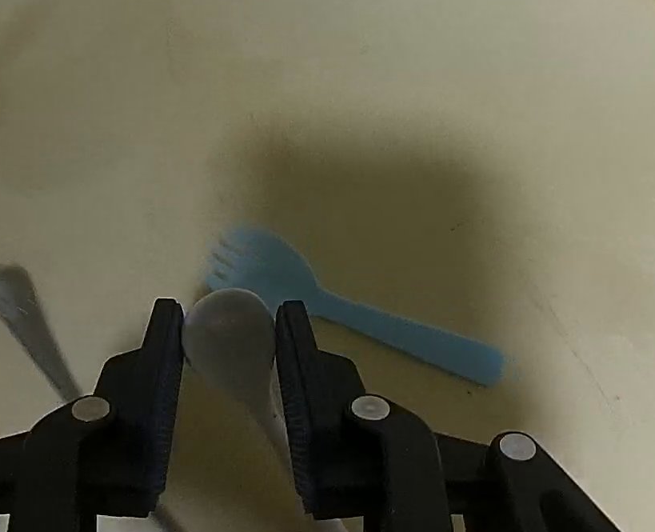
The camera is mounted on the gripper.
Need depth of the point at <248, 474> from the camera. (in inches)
5.6 inches

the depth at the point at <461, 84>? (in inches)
8.4 inches

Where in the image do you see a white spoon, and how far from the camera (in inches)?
<232, 355>, 5.0 inches

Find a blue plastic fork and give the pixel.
<391, 330>

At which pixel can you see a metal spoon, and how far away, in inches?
<28, 319>, 5.6 inches

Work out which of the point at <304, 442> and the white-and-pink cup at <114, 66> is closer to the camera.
This image doesn't seem to have a white-and-pink cup in it.

